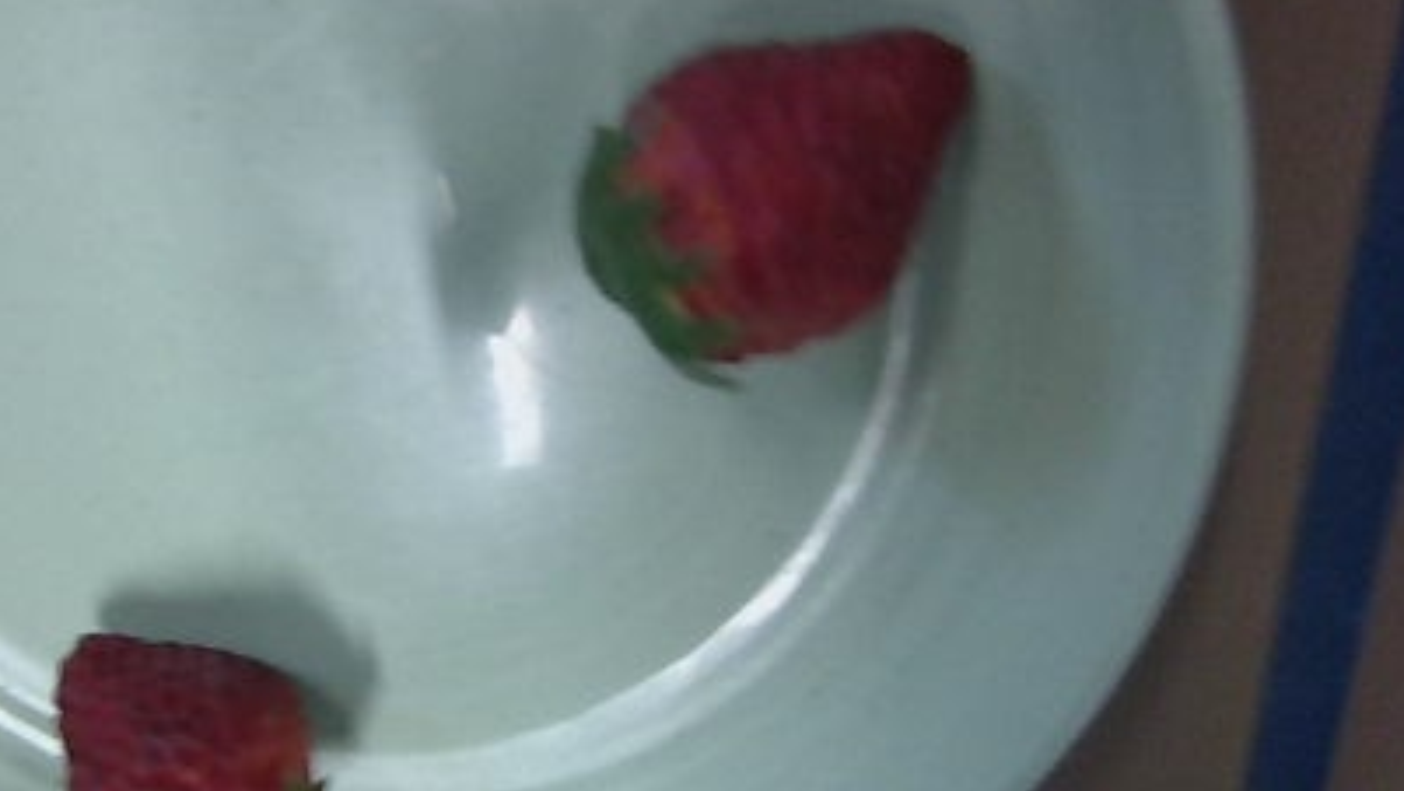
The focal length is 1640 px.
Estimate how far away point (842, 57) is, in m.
0.152
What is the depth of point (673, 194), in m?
0.159
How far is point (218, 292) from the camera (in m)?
0.184
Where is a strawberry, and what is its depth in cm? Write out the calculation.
Pixel: (754, 201)
Edges: (578, 220), (930, 188)
Apparent span = sqrt((930 - 578)^2 + (220 - 188)^2) = 353 px
Actual span: about 3.5 cm
Depth = focal length * actual span / apparent span = 1640 * 3.5 / 353 = 16.3 cm
